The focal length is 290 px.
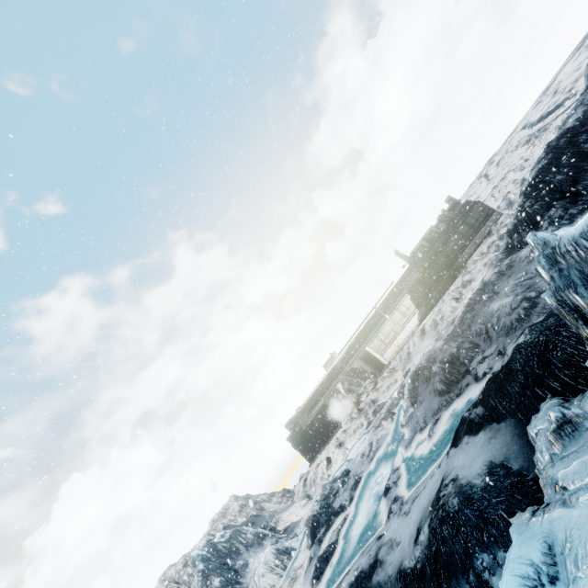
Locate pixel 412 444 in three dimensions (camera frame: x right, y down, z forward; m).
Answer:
(5.50, 6.99, 13.69)

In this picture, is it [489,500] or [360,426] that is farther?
[360,426]

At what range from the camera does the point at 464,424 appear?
30.6 ft

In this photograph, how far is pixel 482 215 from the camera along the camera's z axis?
2858cm

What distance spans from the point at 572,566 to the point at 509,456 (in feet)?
10.7

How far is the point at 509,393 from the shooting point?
793cm

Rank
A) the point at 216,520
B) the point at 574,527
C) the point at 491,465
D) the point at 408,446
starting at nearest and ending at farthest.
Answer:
the point at 574,527 < the point at 491,465 < the point at 408,446 < the point at 216,520

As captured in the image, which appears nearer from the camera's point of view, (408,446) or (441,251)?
(408,446)

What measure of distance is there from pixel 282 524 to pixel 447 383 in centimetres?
2033

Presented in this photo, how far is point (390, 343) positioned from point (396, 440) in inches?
598

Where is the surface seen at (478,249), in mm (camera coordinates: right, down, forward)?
(18180, -4398, 29016)

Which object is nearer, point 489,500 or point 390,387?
point 489,500

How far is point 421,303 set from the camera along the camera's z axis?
98.1 ft

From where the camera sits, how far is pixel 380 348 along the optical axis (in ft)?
101

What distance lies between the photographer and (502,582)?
4.46 m

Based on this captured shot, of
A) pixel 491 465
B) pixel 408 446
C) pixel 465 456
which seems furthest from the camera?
pixel 408 446

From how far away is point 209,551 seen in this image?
2327 cm

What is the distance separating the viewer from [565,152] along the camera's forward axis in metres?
16.6

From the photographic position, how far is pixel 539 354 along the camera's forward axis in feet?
24.6

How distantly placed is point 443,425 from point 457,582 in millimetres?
6987

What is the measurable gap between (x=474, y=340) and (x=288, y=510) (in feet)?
73.3

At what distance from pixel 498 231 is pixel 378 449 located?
20850mm

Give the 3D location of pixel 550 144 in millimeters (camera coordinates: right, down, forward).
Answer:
(15531, -9030, 17781)
